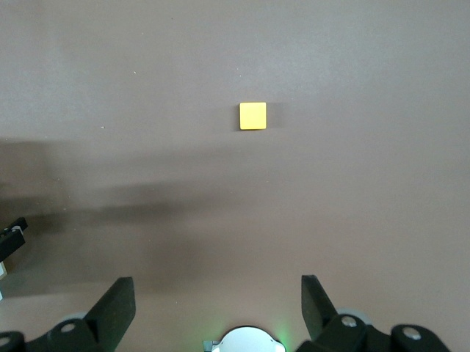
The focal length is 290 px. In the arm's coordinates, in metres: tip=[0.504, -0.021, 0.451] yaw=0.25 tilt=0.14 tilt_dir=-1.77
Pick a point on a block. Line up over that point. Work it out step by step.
Block: pixel (252, 111)
Where the gripper would land: (242, 154)
Error right in the picture ≈ 0.021 m
Error up in the picture ≈ 0.089 m
Picture right, in the arm's axes = (cos(yaw), sin(yaw)) = (cos(0.25), sin(0.25)) = (0.969, 0.247)
Picture up, in the arm's axes = (-sin(yaw), cos(yaw)) = (-0.247, 0.969)
Move = error right × picture right + error up × picture up = 0.021 × (0.969, 0.247) + 0.089 × (-0.247, 0.969) = (-0.002, 0.091) m
Target = tip + move = (0.504, -0.021) + (-0.002, 0.091) = (0.502, 0.070) m
Distance to move = √((-0.002)² + 0.091²) = 0.091 m
Lined up before the move (within 0.02 m)? 0.091 ≥ 0.02, so no
